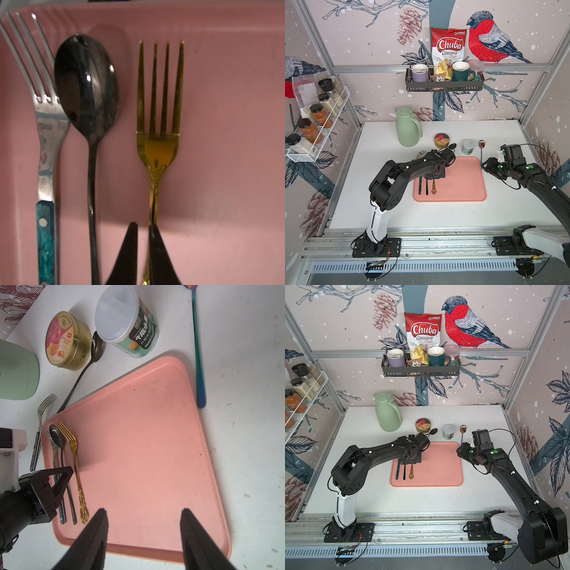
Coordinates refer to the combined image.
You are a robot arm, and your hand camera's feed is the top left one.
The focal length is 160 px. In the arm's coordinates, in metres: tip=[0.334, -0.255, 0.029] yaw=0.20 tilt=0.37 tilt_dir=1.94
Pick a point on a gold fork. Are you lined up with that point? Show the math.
Gold fork: at (159, 148)
Where the gripper would land: (145, 215)
Gap right in the picture ≈ 0.009 m
Gap up in the picture ≈ 0.045 m
Picture right, in the arm's axes = (cos(yaw), sin(yaw)) = (cos(0.20), sin(0.20)) = (0.980, 0.199)
Picture up, in the arm's axes = (-sin(yaw), cos(yaw)) = (-0.199, 0.980)
Move = gap right * picture right + gap up * picture up = 0.009 * (0.980, 0.199) + 0.045 * (-0.199, 0.980) = (0.000, 0.046) m
New position = tip + move = (0.334, -0.255) + (0.000, 0.046) = (0.334, -0.209) m
Distance to move = sqrt(0.000^2 + 0.046^2) = 0.046 m
Lined up (within 0.02 m)? 0.046 >= 0.02, so no
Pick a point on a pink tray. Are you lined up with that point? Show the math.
Pink tray: at (264, 123)
Where the gripper would land: (145, 215)
Gap right in the picture ≈ 0.072 m
Gap up in the picture ≈ 0.058 m
Picture right, in the arm's axes = (cos(yaw), sin(yaw)) = (cos(0.20), sin(0.20)) = (0.980, 0.199)
Picture up, in the arm's axes = (-sin(yaw), cos(yaw)) = (-0.199, 0.980)
Move = gap right * picture right + gap up * picture up = 0.072 * (0.980, 0.199) + 0.058 * (-0.199, 0.980) = (0.059, 0.071) m
New position = tip + move = (0.334, -0.255) + (0.059, 0.071) = (0.393, -0.184) m
Distance to move = sqrt(0.059^2 + 0.071^2) = 0.092 m
Lined up (within 0.02 m)? 0.092 >= 0.02, so no
